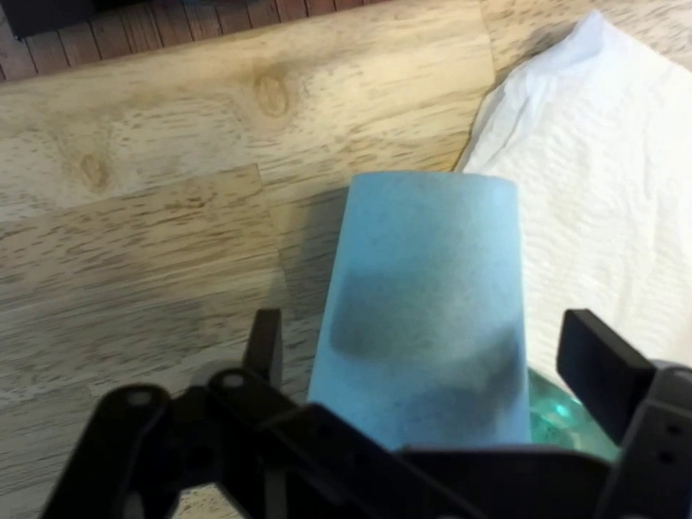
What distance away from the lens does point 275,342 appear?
0.14 meters

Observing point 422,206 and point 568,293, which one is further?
point 568,293

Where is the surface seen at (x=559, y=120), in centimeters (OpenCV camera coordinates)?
(8.5, -5.6, 21.6)

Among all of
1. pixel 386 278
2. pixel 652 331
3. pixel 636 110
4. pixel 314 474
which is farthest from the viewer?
pixel 652 331

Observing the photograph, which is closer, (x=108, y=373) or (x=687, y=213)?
(x=108, y=373)

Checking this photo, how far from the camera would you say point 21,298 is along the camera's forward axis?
18.1 cm

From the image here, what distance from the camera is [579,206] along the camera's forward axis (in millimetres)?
228

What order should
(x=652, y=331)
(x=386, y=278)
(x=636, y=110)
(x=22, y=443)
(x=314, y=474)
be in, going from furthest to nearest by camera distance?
(x=652, y=331), (x=636, y=110), (x=22, y=443), (x=386, y=278), (x=314, y=474)

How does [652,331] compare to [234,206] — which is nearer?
[234,206]

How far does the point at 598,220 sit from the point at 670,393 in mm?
134

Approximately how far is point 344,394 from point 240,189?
3.31 inches

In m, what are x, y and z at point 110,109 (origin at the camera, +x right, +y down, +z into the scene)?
(-0.080, -0.051, 0.177)

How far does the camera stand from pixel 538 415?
202mm

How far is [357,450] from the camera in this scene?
0.09m

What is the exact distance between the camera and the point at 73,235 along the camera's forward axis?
181 mm

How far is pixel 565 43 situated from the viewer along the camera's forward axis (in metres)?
0.20

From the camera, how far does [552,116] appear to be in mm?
214

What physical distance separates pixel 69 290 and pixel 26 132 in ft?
0.18

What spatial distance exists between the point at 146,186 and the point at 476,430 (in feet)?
0.44

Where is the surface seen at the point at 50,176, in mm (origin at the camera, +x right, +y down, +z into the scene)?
(-101, -28, 176)

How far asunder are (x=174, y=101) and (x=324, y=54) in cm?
5.6

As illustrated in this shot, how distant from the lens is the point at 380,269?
6.29 inches

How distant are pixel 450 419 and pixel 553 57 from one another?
0.471 ft
